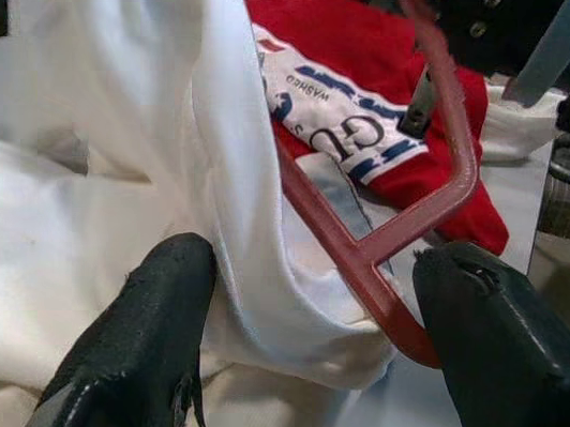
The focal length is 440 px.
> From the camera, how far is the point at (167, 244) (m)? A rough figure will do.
Somewhere near 0.08 metres.
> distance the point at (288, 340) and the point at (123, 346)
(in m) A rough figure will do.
I get 0.04 metres.
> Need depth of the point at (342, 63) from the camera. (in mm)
About 391 millimetres.
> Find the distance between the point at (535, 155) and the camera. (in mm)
About 398 millimetres.
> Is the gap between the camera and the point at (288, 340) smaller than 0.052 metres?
No.
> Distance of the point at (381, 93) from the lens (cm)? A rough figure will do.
Its depth is about 38 centimetres.
